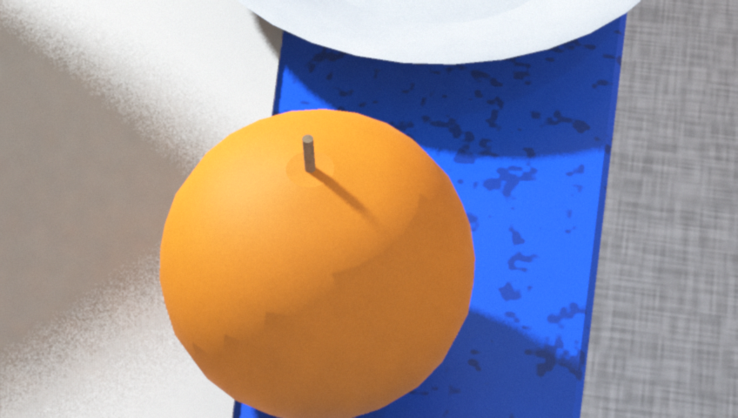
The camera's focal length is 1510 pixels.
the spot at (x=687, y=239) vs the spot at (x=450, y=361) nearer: The spot at (x=450, y=361).
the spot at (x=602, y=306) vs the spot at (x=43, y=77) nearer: The spot at (x=43, y=77).
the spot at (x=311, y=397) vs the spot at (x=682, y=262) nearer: The spot at (x=311, y=397).
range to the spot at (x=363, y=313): 34 centimeters.
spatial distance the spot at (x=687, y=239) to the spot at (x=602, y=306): 12 centimeters.
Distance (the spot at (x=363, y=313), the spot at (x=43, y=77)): 17 centimeters.
